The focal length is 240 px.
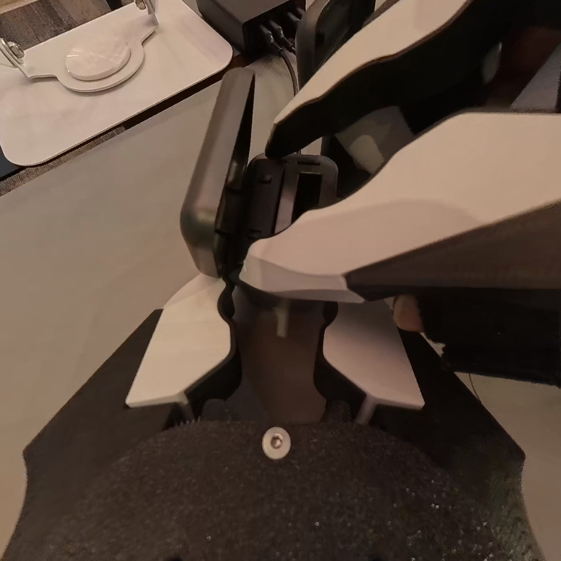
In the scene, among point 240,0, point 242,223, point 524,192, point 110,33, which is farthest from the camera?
point 110,33

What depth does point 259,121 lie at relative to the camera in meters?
0.203

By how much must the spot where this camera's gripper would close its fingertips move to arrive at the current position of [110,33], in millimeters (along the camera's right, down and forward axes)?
(-171, -241, 95)

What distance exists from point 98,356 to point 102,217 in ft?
0.342

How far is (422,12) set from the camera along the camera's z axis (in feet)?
0.211

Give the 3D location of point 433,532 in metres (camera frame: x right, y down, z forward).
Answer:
(0.025, 0.041, 0.039)

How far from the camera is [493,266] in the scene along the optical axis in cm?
3.6

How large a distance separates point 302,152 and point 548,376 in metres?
0.192

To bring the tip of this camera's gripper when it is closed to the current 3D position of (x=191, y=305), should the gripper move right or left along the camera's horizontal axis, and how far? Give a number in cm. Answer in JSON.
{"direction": "left", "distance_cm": 3.3}

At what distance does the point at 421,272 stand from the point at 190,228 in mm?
61

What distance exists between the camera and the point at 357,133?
9.8 cm

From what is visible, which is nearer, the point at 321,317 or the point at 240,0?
the point at 321,317

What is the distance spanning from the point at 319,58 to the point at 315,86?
4.4 centimetres

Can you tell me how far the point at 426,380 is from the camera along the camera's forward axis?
0.067 metres

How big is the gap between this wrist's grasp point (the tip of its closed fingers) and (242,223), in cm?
4.3

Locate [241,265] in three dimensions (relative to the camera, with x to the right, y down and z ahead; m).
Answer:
(-0.017, -0.007, 0.104)

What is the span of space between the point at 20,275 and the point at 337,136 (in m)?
0.228

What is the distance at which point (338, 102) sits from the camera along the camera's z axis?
8.5 centimetres

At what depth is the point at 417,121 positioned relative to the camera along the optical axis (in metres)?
0.091

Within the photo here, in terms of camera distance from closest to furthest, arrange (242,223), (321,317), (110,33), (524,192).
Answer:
1. (524,192)
2. (242,223)
3. (321,317)
4. (110,33)

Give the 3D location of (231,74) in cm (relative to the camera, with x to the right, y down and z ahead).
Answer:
(-1.8, -7.4, 8.5)

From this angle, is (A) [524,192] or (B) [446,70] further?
(B) [446,70]

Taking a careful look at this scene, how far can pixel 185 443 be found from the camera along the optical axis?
48mm

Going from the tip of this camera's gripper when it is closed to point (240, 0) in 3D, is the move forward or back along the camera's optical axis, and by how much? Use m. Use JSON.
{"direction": "forward", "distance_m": 0.071}

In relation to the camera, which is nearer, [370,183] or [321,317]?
[370,183]

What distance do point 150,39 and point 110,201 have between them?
0.195 m

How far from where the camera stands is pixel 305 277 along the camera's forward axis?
0.064m
